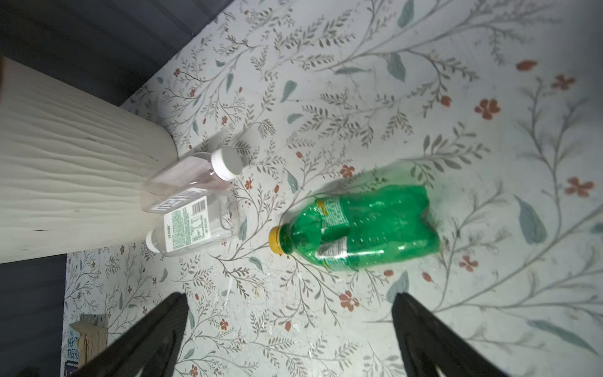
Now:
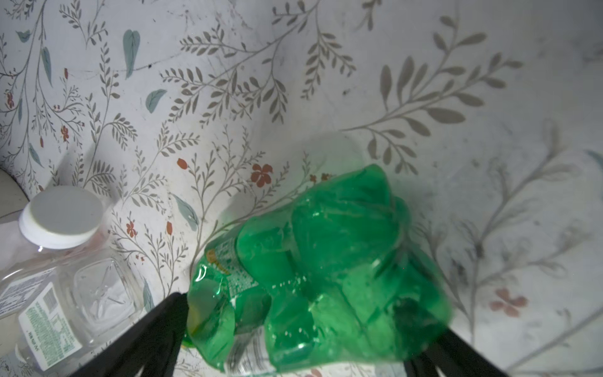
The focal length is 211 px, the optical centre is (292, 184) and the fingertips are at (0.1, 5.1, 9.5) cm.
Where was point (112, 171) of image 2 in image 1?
[249, 148]
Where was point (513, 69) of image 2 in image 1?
[486, 152]
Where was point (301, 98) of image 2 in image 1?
[381, 138]
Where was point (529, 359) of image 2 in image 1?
[474, 297]
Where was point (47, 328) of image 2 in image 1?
[183, 225]
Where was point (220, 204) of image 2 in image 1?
[316, 181]
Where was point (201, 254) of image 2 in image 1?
[296, 207]
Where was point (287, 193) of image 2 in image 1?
[360, 183]
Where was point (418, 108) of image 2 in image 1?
[440, 158]
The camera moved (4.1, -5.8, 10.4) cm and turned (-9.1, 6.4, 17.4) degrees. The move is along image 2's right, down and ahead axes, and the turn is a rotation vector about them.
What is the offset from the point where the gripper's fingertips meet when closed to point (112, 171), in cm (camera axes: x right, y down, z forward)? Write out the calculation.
Match in image 1: (249, 148)
Lens distortion: small
Corrected for the turn = (249, 148) rotated by (9.1, -6.4, -17.4) degrees = (207, 130)
Disparity in x = 207 − 112 = 95 px
Pixels from centre = 207 − 292 = -85 px
Depth = (focal length × move right − pixels from centre × move ahead) / disparity = (211 × 4.1 − (-85) × 10.4) / 95 = (865.1 − (-884)) / 95 = 1749.1 / 95 = 18.4 cm
Right of the camera = (x − centre x) × depth / focal length = (112 − 292) × 18.4 / 211 = -15.7 cm
Down from the camera = (y − centre y) × depth / focal length = (171 − 184) × 18.4 / 211 = -1.1 cm
From the fingertips = (right, down, depth) − fingertips = (-15.7, -1.1, 18.4) − (0.1, 5.1, 9.5) = (-15.8, -6.2, 8.9) cm
Between the fingers? no
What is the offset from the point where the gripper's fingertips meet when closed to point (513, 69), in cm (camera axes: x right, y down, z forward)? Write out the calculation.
Match in image 1: (486, 152)
Lens distortion: small
Corrected for the turn = (486, 152) rotated by (9.1, -6.4, -17.4) degrees = (434, 69)
Disparity in x = 434 − 513 = -79 px
Pixels from centre = 434 − 292 = 142 px
Depth = (focal length × move right − pixels from centre × move ahead) / disparity = (211 × 4.1 − 142 × 10.4) / (-79) = (865.1 − 1476.8) / (-79) = -611.7 / (-79) = 7.7 cm
Right of the camera ≈ 8.1 cm
Down from the camera ≈ -3.9 cm
From the fingertips = (right, down, depth) − fingertips = (8.1, -3.9, 7.7) − (0.1, 5.1, 9.5) = (8.0, -9.0, -1.8) cm
Between the fingers? no
